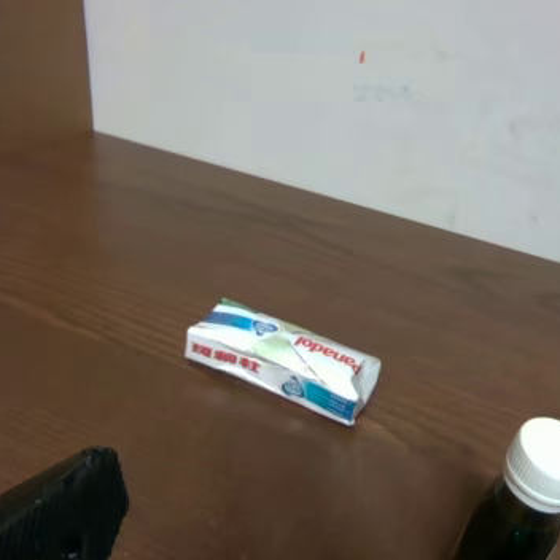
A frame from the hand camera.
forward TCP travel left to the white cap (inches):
2.6
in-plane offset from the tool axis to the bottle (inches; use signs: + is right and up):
[2.3, -3.6]
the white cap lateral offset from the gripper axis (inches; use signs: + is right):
2.7
